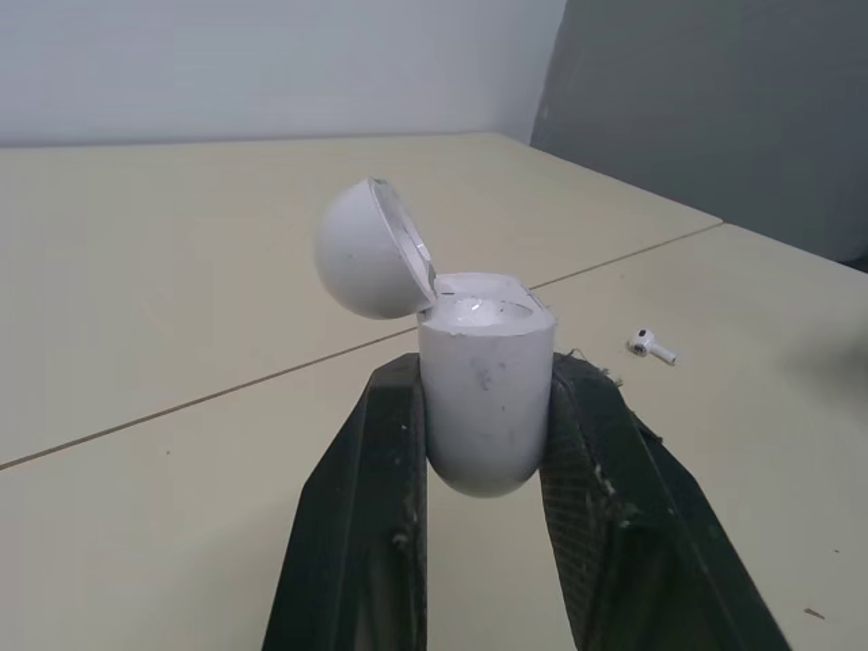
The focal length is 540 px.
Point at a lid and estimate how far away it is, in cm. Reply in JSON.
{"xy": [372, 258], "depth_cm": 7.4}
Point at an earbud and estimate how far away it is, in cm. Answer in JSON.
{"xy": [643, 342], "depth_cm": 33.0}
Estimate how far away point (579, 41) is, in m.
0.833
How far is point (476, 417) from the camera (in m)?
0.074
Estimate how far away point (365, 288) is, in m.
0.077
